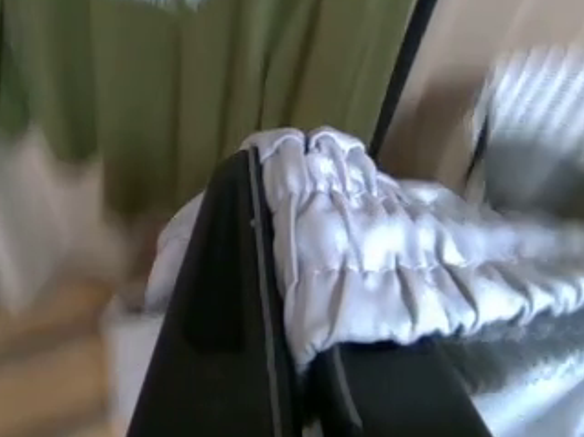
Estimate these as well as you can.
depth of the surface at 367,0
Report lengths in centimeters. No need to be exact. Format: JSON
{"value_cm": 40}
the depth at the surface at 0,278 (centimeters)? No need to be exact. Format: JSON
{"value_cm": 97}
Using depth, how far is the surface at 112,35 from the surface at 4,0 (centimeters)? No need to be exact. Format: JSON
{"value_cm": 17}
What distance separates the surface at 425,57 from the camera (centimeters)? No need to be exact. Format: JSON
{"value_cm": 100}
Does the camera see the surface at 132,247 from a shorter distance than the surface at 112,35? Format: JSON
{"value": false}
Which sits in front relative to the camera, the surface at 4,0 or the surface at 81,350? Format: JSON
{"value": "surface at 4,0"}
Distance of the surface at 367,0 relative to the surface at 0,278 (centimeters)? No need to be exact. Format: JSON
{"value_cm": 83}
